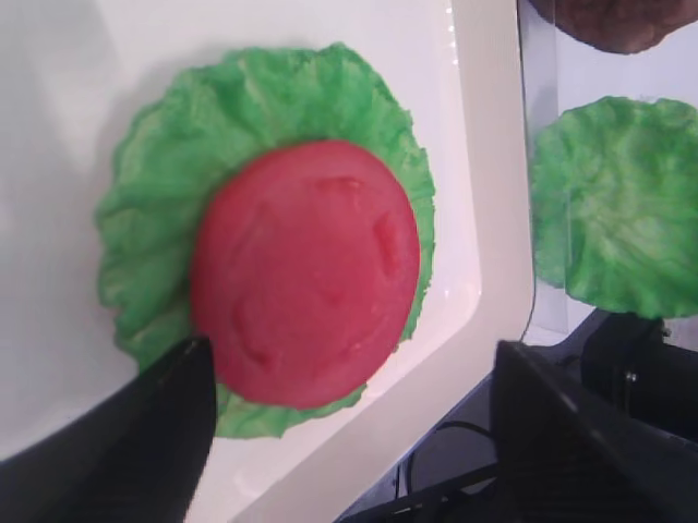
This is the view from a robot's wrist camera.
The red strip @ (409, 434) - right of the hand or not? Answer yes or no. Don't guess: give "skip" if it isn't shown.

skip

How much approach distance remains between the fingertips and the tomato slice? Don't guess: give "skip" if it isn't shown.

1.0 inches

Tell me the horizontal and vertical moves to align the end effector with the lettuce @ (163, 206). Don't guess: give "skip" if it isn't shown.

Left 1.8 inches / up 1.2 inches

